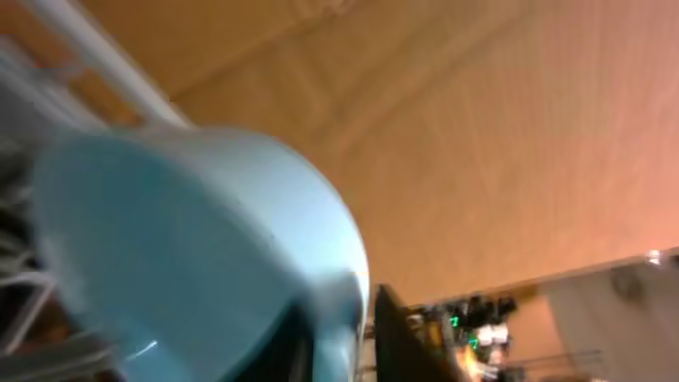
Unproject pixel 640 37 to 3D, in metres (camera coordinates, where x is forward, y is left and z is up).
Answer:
(0.216, -0.192, 0.096)

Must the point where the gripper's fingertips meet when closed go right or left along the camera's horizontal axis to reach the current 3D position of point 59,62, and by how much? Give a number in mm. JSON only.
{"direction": "left", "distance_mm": 139}

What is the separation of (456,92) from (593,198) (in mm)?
191

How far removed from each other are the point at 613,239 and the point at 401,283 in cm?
23.4

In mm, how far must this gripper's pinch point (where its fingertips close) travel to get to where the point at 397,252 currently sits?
287

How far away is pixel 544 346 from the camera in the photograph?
2.442 meters

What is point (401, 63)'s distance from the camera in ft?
0.741

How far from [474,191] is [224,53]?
0.233 metres

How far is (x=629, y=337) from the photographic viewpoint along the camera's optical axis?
7.512 ft

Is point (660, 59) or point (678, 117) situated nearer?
point (660, 59)

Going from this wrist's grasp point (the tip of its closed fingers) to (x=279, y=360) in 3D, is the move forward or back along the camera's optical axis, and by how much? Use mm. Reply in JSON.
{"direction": "back", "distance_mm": 37}

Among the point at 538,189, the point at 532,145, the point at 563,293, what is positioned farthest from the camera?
the point at 563,293

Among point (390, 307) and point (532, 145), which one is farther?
point (532, 145)

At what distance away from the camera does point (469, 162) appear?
286 mm

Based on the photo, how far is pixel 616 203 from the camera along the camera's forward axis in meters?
0.325

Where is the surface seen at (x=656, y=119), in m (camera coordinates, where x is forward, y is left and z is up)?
(0.258, -0.242, 0.053)

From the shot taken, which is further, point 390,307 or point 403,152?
point 403,152

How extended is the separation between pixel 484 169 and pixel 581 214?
132 millimetres

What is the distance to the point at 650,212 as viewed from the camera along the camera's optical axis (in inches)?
13.24

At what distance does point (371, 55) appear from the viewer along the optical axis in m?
0.222

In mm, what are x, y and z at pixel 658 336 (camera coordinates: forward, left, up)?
(2234, -2102, -964)

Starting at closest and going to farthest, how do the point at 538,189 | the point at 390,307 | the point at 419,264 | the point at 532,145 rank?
the point at 390,307
the point at 532,145
the point at 538,189
the point at 419,264

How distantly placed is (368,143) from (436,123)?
0.053 m

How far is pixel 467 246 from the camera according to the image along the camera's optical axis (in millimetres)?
371

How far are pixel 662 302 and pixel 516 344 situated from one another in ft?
3.166

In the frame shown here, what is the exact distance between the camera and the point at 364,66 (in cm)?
22.7

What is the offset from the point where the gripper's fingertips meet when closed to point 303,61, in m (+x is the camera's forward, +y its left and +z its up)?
(0.129, 0.021, 0.118)
